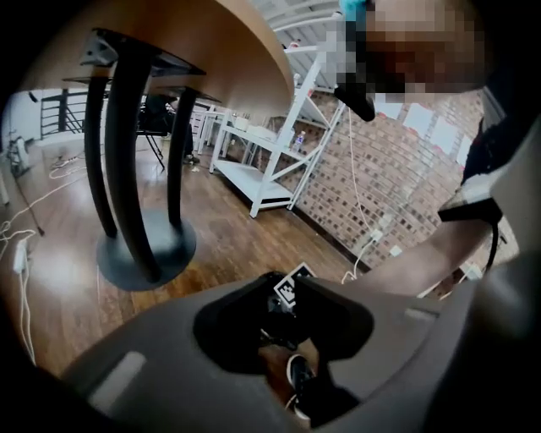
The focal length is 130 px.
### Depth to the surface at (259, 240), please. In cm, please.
89.2 cm

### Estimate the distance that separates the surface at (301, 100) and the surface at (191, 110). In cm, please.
62.6 cm

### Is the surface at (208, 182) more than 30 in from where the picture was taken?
Yes

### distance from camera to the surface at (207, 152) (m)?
2.228 m

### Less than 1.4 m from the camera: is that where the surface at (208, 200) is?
Yes

